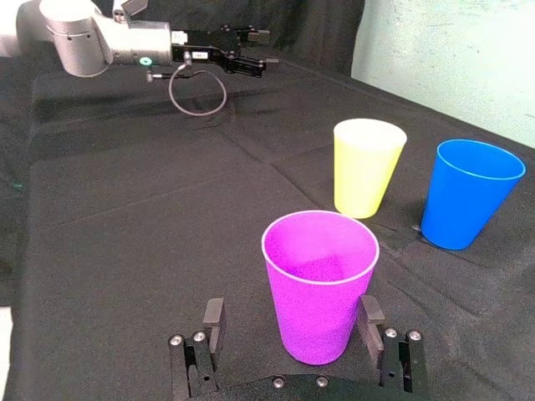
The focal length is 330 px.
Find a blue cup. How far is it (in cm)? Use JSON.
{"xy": [468, 193], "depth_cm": 25.0}
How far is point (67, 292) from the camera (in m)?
0.25
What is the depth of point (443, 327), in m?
0.23
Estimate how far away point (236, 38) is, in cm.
47.6
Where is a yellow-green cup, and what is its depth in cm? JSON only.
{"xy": [367, 167], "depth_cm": 28.3}
